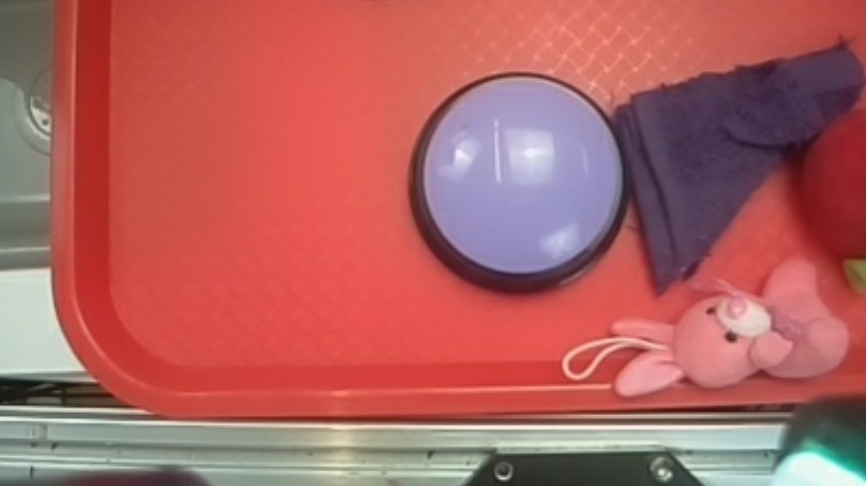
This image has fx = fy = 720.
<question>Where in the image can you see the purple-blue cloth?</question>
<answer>(726, 139)</answer>
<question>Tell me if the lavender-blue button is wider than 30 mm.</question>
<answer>Yes.</answer>
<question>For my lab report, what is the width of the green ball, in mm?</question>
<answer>No green ball in view.</answer>
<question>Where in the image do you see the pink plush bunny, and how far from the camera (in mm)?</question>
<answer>(736, 341), 260 mm</answer>
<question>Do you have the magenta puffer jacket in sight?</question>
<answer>No.</answer>
